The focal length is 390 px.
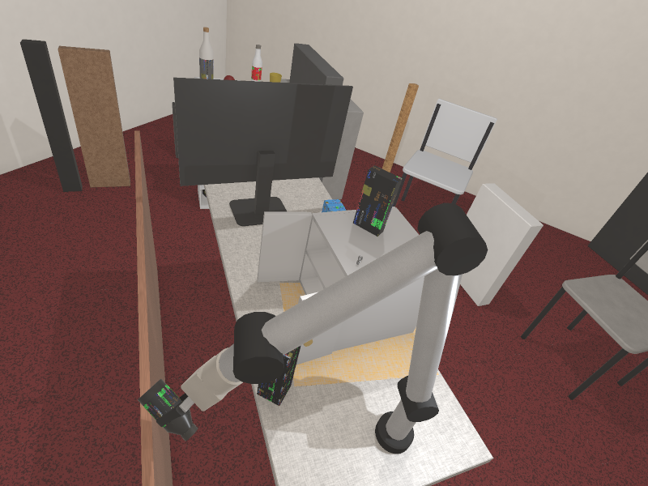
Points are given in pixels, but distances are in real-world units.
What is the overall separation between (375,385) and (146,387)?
1.931ft

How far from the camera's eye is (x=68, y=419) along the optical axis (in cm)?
150.3

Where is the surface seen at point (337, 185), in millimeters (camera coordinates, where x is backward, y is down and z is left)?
(-2949, -436, -102)

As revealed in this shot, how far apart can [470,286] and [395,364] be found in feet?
4.915

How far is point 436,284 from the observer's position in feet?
1.886

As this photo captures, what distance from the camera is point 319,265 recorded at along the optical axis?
118.9 centimetres

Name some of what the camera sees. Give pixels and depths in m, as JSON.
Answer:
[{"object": "bottle", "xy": [164, 402], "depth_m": 0.719}, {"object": "box", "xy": [377, 200], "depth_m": 1.068}, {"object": "monitor", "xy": [257, 135], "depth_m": 1.357}]

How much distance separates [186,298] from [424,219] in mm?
1761

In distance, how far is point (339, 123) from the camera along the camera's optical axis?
1.459 meters

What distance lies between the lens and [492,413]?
186.2cm

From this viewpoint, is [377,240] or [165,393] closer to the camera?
[165,393]

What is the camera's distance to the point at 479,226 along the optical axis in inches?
91.79

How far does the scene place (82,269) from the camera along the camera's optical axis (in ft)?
6.784

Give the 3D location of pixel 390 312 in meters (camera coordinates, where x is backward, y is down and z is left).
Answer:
(-1.108, 0.199, -0.189)

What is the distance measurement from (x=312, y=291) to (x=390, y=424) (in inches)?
19.51

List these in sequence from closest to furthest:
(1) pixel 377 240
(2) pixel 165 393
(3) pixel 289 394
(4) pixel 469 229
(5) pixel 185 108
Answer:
(4) pixel 469 229 < (2) pixel 165 393 < (3) pixel 289 394 < (1) pixel 377 240 < (5) pixel 185 108

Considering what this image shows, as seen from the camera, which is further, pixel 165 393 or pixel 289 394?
pixel 289 394

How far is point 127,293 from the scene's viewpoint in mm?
2002
